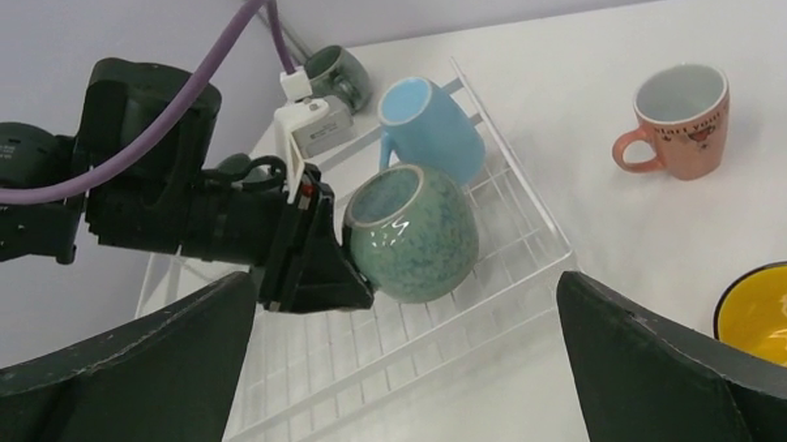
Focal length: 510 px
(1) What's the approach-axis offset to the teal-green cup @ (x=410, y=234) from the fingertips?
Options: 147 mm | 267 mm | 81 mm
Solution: 147 mm
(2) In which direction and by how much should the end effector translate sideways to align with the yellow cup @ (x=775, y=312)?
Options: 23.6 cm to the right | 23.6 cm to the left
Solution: 23.6 cm to the right
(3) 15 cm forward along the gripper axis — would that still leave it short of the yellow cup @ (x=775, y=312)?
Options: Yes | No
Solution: No
